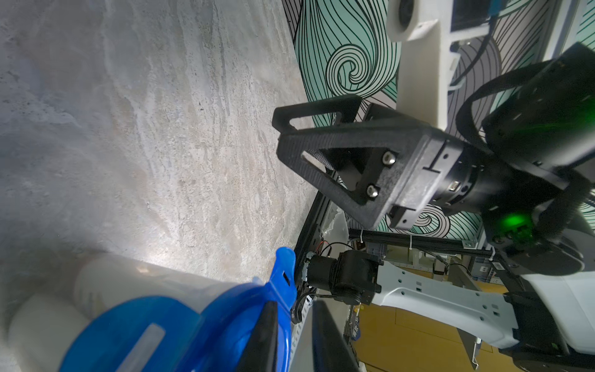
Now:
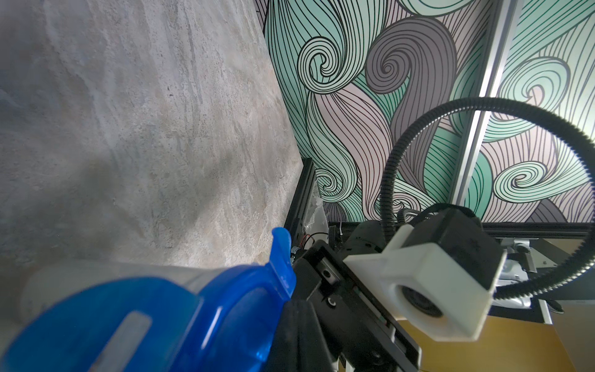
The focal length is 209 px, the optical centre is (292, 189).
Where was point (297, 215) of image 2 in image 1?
[316, 220]
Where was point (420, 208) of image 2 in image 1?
[449, 225]
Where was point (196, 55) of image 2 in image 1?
[227, 70]
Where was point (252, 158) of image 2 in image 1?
[273, 165]
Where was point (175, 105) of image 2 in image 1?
[205, 118]
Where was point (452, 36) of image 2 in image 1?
[497, 43]
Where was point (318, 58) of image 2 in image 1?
[347, 65]
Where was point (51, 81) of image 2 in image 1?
[105, 105]
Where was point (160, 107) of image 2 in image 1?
[192, 120]
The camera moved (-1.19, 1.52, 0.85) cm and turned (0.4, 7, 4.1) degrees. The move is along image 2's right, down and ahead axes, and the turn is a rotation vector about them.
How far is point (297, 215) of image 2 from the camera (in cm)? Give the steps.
In image 1: (316, 220)
Lens distortion: small
Without the rotation = (316, 220) rotated by (-0.4, -7, -4.1) degrees = (293, 220)
Parallax in y = 220 - 215 = 5 px, too small to triangulate
Depth ≈ 50.2 cm
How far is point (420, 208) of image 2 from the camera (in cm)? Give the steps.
In image 1: (449, 225)
Lens distortion: small
Without the rotation = (449, 225) rotated by (-0.4, -7, -4.1) degrees = (414, 214)
Parallax in x = 414 - 420 = -6 px, too small to triangulate
Depth ≈ 67.6 cm
